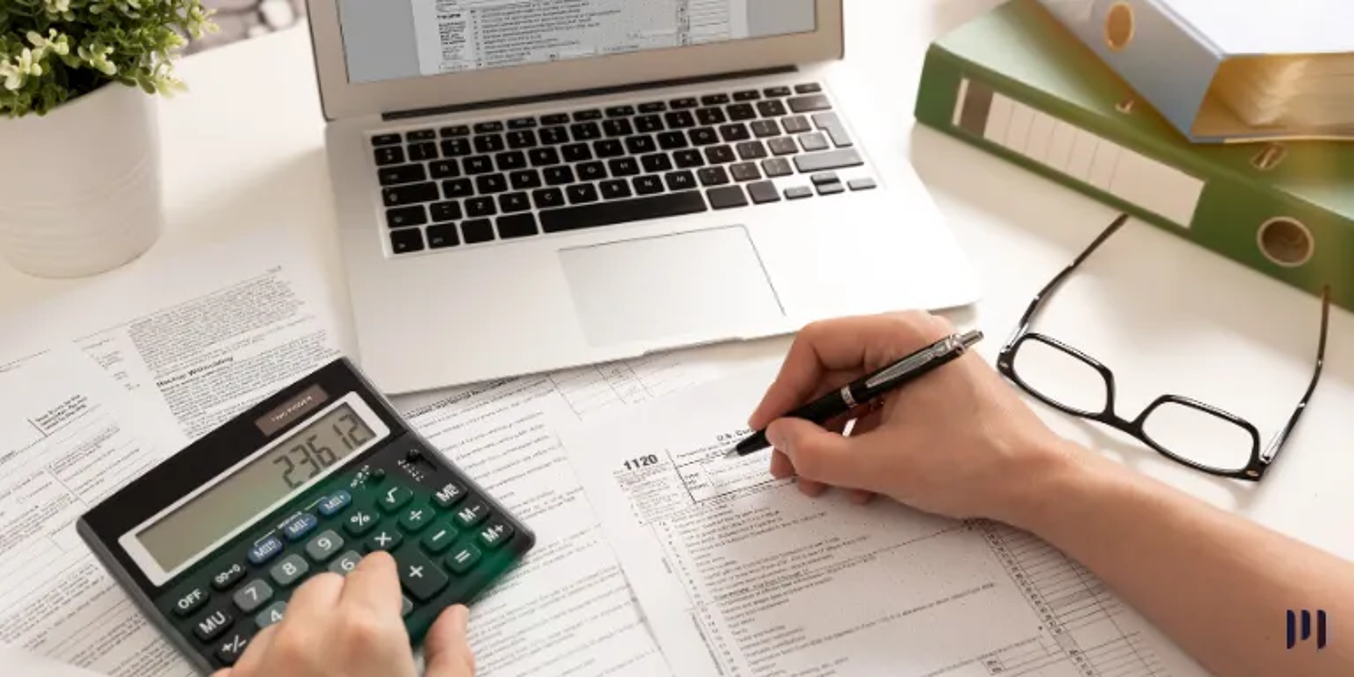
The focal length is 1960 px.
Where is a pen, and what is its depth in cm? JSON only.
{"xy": [870, 386], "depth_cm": 90.5}
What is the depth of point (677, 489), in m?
0.919
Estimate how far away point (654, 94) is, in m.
1.137
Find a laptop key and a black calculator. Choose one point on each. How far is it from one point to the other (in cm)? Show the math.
Laptop key: pixel (623, 212), depth: about 106.0 cm
Black calculator: pixel (297, 519), depth: about 87.3 cm
Offset across the image: about 20.4 cm
Depth offset = 106.0 - 87.3 = 18.7 cm
Distance = sqrt(offset across the image^2 + depth offset^2) = sqrt(20.4^2 + 18.7^2) = 27.7 cm
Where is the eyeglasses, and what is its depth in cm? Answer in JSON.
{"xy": [1162, 416], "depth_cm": 96.4}
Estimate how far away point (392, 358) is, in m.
0.972
